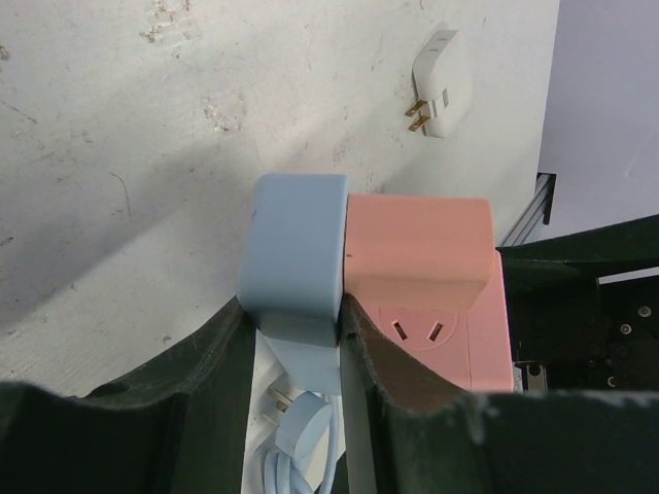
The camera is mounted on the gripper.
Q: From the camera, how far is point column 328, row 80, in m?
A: Point column 328, row 80 appears at a camera distance of 0.239 m.
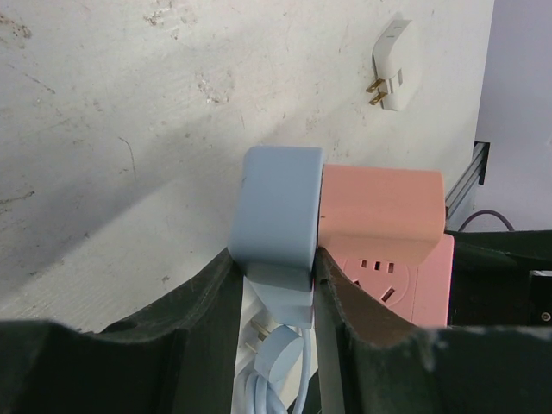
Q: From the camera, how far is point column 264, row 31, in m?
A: Point column 264, row 31 appears at a camera distance of 0.206 m.
